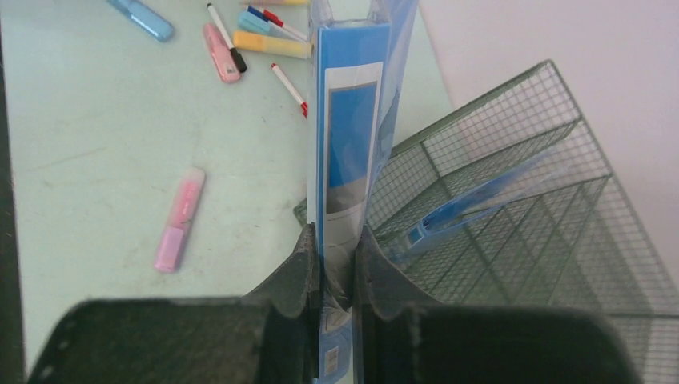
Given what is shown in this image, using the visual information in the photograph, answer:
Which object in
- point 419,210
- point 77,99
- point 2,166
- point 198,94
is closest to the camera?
point 2,166

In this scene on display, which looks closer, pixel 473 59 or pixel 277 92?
pixel 277 92

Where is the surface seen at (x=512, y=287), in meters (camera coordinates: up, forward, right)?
(-0.181, 0.652, 0.324)

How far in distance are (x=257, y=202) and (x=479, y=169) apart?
354 mm

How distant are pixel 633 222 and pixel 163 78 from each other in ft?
2.222

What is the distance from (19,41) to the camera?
13.58 inches

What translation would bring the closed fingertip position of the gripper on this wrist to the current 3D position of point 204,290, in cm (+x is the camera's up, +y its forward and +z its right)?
(-8.9, 22.4, -14.8)

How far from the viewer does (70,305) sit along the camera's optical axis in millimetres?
309

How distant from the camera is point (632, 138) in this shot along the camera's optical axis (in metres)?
0.506

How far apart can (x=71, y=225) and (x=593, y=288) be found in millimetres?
710

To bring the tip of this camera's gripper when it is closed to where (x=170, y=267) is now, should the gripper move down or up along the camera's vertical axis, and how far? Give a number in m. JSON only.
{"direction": "down", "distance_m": 0.060}

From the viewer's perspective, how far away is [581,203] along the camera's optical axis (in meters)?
0.502

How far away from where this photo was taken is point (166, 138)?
39.6cm

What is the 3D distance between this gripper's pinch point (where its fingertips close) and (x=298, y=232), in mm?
313

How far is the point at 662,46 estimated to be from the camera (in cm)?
47.1

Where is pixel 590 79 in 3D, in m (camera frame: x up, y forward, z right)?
(0.178, 0.540, 0.393)

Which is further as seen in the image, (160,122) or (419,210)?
(419,210)

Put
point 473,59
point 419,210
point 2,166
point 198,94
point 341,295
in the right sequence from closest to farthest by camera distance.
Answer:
point 341,295 → point 2,166 → point 198,94 → point 419,210 → point 473,59

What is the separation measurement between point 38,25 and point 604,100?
29.33 inches

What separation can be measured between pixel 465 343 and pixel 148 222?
0.395 meters

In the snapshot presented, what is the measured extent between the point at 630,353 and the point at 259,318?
3.6 centimetres

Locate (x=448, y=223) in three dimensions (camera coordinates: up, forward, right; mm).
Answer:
(-35, 387, 120)

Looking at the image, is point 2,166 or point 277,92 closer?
point 2,166

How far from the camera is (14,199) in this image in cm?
30.8

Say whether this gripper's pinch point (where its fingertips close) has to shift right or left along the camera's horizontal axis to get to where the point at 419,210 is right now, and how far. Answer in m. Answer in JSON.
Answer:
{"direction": "right", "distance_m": 0.128}

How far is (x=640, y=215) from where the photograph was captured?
0.509 metres

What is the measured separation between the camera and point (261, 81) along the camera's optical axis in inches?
19.32
